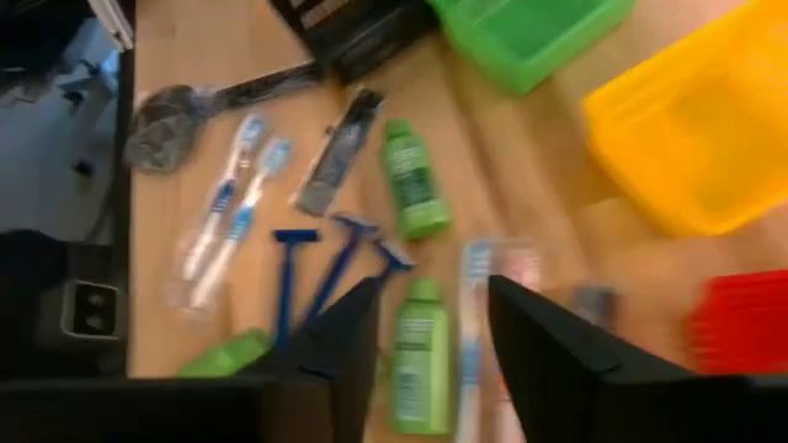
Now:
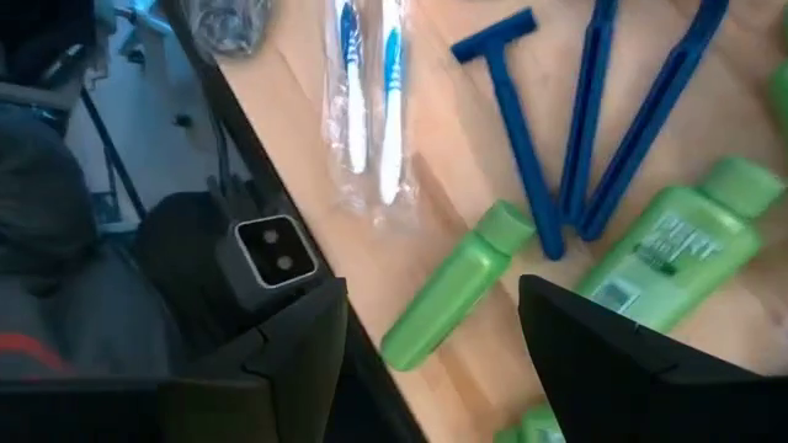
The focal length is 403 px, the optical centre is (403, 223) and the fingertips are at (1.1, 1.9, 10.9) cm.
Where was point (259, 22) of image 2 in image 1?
[174, 161]
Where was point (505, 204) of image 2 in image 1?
[257, 332]
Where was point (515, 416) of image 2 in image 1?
out of view
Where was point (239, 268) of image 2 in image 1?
[53, 314]
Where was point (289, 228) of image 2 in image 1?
[112, 297]
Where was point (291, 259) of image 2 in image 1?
[101, 320]
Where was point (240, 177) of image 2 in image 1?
[101, 244]
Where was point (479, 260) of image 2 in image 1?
[222, 363]
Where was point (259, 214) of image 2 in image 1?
[96, 280]
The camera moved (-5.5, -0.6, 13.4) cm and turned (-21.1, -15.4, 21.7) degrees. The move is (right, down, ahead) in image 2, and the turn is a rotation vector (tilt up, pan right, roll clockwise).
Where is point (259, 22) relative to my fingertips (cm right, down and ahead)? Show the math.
Match in image 1: (174, 161)
Lens distortion: small
Corrected for the turn = (174, 161) rotated by (21.1, 15.4, -21.7) degrees = (253, 85)
Parallax in y = 85 - 22 = 63 px
Pixels from centre = 85 - 223 = -138 px
Depth = (focal length * move down - pixels from centre * move ahead) / parallax = (403 * (-0.6) - (-138) * 13.4) / 63 = (-241.8 - (-1849.2)) / 63 = 1607.4 / 63 = 25.5 cm
Right of the camera ≈ -9.3 cm
Down from the camera ≈ -12.8 cm
From the fingertips = (right, down, depth) - fingertips = (-9.3, -12.8, 25.5) - (1.1, 1.9, 10.9) = (-10.4, -14.7, 14.6) cm
Between the fingers? no
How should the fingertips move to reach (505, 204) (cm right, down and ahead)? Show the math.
Match in image 1: (257, 332)
Lens distortion: small
Corrected for the turn = (257, 332) rotated by (21.1, 15.4, -21.7) degrees = (392, 204)
Parallax in x = 392 - 505 = -113 px
Pixels from centre = 392 - 403 = -11 px
Depth = (focal length * move right - pixels from centre * move ahead) / parallax = (403 * (-5.5) - (-11) * 13.4) / (-113) = (-2216.5 - (-147.4)) / (-113) = -2069.1 / (-113) = 18.3 cm
Right of the camera = (x - centre x) * depth / focal length = (505 - 403) * 18.3 / 403 = 4.6 cm
Down from the camera = (y - centre y) * depth / focal length = (204 - 223) * 18.3 / 403 = -0.9 cm
From the fingertips = (right, down, depth) - fingertips = (4.6, -0.9, 18.3) - (1.1, 1.9, 10.9) = (3.5, -2.8, 7.4) cm
Between the fingers? no
